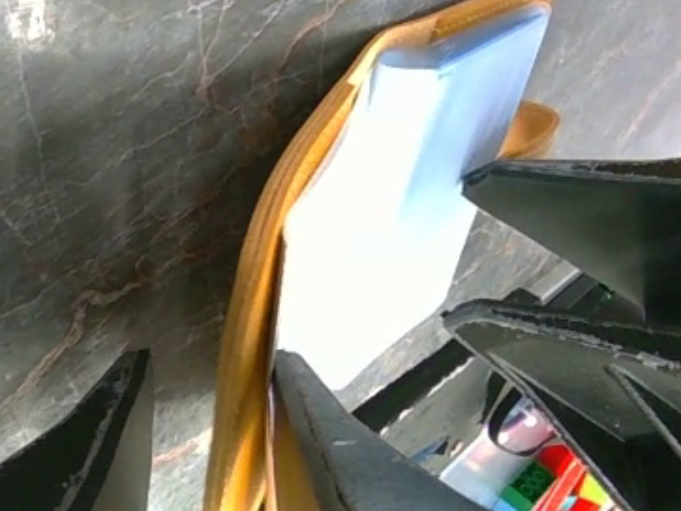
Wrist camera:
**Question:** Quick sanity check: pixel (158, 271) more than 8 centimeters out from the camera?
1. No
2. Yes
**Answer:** 2.

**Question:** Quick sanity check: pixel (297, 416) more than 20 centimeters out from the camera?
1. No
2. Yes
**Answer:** 1.

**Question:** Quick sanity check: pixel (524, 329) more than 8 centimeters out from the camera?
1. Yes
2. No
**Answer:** 1.

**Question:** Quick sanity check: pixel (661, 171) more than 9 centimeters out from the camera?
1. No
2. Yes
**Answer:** 2.

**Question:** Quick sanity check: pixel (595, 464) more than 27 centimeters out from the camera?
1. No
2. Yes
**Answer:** 1.

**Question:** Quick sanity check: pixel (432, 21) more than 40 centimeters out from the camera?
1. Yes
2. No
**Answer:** 2.

